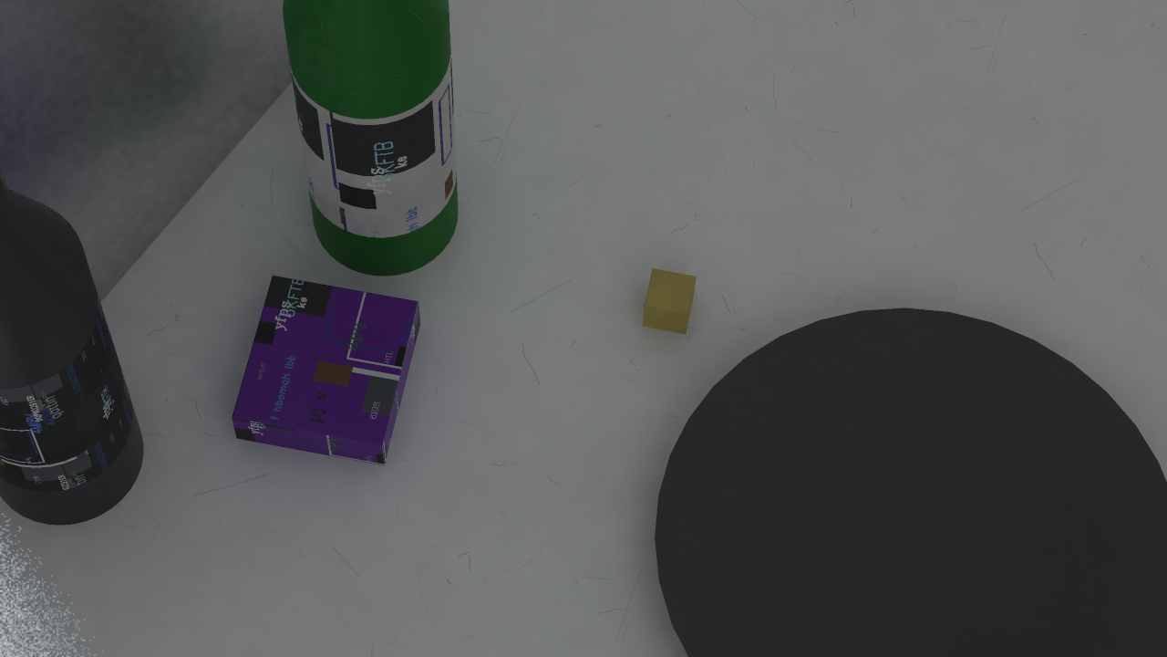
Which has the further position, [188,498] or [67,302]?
[188,498]

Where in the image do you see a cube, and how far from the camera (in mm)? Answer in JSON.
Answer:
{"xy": [668, 301], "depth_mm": 1259}

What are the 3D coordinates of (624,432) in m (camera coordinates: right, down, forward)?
(0.021, 0.052, 1.249)

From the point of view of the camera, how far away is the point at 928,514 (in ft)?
4.027

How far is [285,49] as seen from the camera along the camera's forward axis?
51.73 inches

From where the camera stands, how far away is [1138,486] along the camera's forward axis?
47.99 inches

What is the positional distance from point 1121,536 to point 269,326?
0.432m

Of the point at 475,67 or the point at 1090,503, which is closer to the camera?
the point at 1090,503

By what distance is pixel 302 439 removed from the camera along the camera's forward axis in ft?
4.028

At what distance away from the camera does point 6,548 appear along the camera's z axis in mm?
1213

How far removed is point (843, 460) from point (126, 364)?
36.4 centimetres

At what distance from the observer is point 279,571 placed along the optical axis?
1210mm

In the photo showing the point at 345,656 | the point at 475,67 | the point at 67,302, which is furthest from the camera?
the point at 475,67

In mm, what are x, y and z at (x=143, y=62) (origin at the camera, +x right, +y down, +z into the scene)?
(-208, -126, 1180)

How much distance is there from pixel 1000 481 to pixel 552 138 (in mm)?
300

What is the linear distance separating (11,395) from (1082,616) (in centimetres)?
51.4

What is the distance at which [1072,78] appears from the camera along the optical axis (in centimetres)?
135.4

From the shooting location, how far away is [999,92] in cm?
134.9
